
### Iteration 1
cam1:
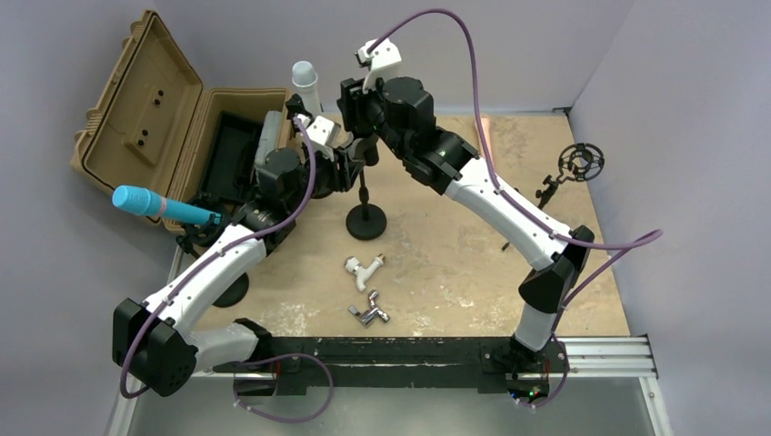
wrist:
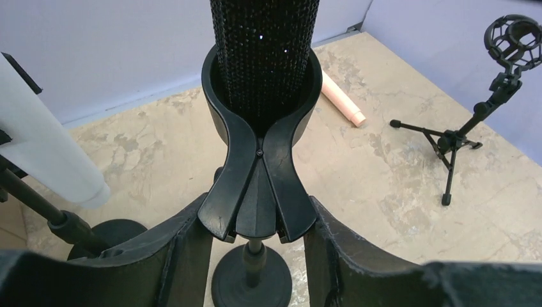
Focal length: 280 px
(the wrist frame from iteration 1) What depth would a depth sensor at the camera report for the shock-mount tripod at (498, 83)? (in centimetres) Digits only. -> 40.8

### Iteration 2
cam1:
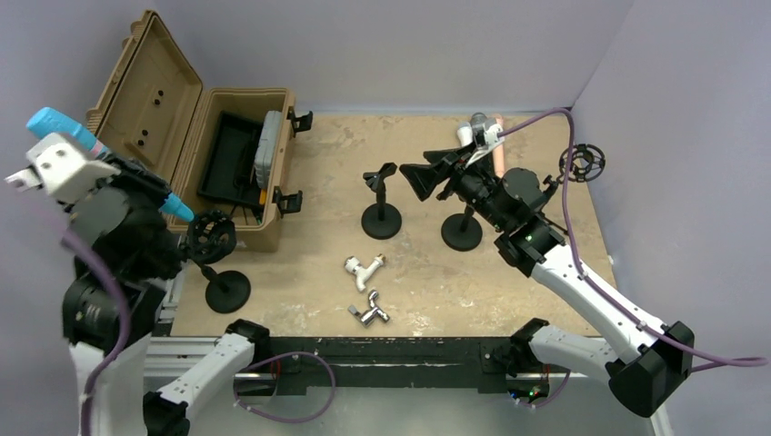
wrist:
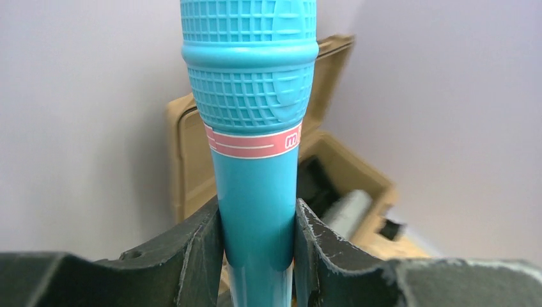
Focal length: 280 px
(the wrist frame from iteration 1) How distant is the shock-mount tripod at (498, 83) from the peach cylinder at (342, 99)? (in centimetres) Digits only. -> 25.9
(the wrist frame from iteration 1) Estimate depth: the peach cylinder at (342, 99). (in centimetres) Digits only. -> 57.9
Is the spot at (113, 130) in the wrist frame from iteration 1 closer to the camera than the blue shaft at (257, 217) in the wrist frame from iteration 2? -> no
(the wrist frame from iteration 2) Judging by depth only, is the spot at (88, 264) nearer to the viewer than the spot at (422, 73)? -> yes
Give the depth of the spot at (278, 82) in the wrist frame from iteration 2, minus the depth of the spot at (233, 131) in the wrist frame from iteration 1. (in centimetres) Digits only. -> -3.3
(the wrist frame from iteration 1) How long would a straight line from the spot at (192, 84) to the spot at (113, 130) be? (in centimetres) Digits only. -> 18.5
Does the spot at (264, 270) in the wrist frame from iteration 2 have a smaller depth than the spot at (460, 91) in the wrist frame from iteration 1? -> yes
